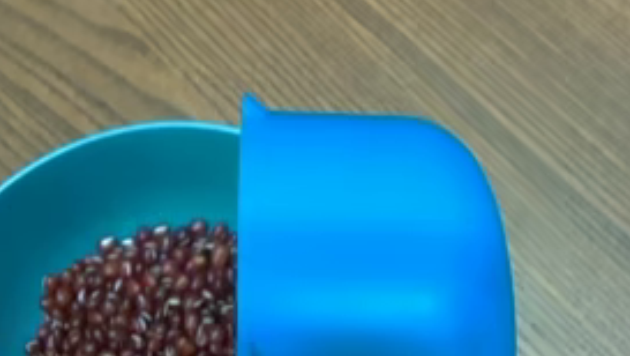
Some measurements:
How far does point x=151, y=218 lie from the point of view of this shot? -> 27.5 cm
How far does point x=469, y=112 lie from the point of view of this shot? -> 34.8 cm
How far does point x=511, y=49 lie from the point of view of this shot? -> 35.7 cm
